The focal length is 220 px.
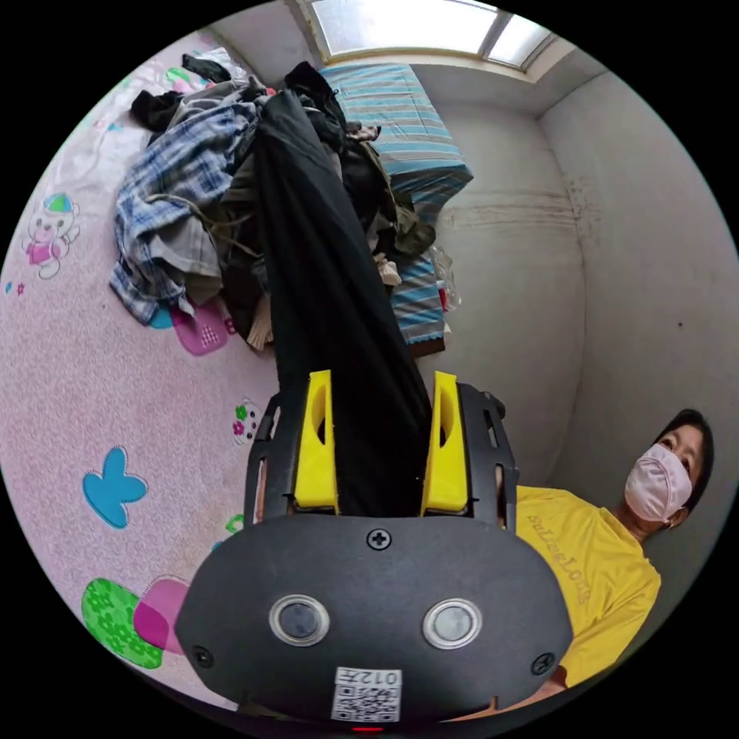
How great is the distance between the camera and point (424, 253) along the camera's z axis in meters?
1.110

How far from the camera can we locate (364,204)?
0.574 meters
